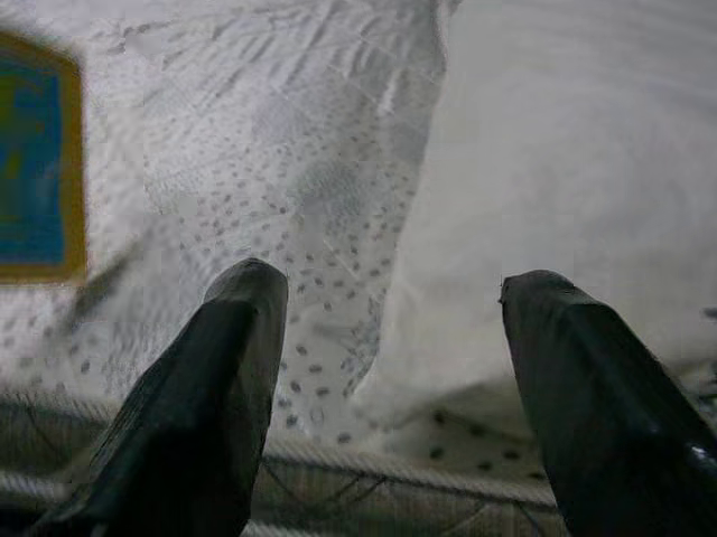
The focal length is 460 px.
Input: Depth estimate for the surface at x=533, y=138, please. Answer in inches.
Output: 9.7 inches
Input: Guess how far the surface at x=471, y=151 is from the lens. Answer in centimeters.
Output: 27.2 centimeters
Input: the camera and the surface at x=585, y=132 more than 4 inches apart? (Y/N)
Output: Y
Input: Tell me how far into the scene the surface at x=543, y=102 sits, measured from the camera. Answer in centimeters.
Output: 26.2 centimeters
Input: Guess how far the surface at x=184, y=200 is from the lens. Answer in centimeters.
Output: 39.8 centimeters
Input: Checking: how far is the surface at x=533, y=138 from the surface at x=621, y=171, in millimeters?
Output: 50 millimeters
